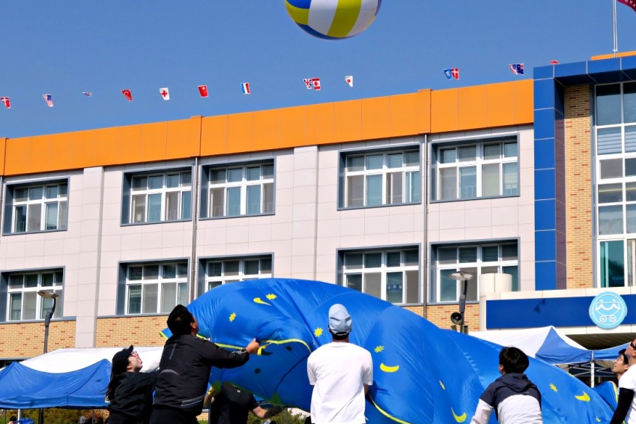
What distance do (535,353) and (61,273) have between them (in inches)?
875

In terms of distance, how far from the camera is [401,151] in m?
41.4

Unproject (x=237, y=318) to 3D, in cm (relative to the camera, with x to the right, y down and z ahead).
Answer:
(-82, 110, 1245)

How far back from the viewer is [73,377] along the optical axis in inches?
1070

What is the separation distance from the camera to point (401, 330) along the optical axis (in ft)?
39.1

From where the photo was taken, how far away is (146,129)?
148 ft

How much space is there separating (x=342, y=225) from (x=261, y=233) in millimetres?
3153

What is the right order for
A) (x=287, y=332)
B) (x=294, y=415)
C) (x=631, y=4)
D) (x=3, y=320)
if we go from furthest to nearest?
1. (x=3, y=320)
2. (x=631, y=4)
3. (x=294, y=415)
4. (x=287, y=332)

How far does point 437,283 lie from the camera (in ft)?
131

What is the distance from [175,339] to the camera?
10.9m

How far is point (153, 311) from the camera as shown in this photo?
44.3m

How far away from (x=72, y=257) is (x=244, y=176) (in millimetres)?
7336

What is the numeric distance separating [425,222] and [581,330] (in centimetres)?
764

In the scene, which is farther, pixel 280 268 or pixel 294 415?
pixel 280 268

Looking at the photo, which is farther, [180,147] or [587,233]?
[180,147]

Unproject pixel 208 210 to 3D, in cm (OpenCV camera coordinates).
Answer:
(-397, -7, 4412)

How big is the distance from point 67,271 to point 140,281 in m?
2.88

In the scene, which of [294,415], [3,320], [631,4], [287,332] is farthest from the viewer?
[3,320]

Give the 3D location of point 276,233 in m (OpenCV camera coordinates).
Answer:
(-1.46, 0.74, 42.27)

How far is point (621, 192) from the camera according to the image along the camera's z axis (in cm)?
3713

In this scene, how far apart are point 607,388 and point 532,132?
85.9ft

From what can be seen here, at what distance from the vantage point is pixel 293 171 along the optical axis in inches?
1672

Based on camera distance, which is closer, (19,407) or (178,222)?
(19,407)
